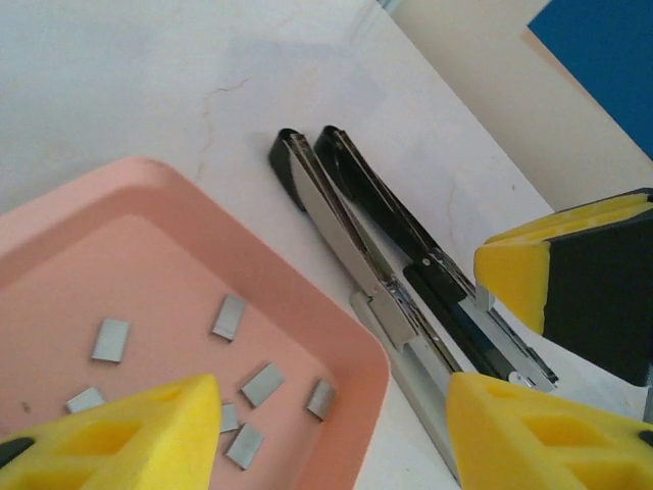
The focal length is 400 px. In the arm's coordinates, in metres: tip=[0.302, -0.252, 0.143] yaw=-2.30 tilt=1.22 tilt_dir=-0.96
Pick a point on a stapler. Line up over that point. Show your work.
Stapler: pixel (347, 245)
Where the gripper would land: (187, 483)
Gap right in the image ~ 0.074 m
Gap up in the image ~ 0.150 m
Image right, in the arm's axes = (cos(yaw), sin(yaw)) = (cos(-2.30), sin(-2.30)) = (-0.666, -0.746)
Image up, in the arm's axes = (-sin(yaw), cos(yaw)) = (0.746, -0.666)
Move = gap right * image right + gap up * image up = 0.074 * (-0.666, -0.746) + 0.150 * (0.746, -0.666) = (0.063, -0.155) m
Goal = tip + move = (0.302, -0.252) + (0.063, -0.155) = (0.365, -0.407) m
Distance to move = sqrt(0.063**2 + (-0.155)**2) = 0.167 m
Already lined up (within 0.02 m)? 0.167 >= 0.02, so no
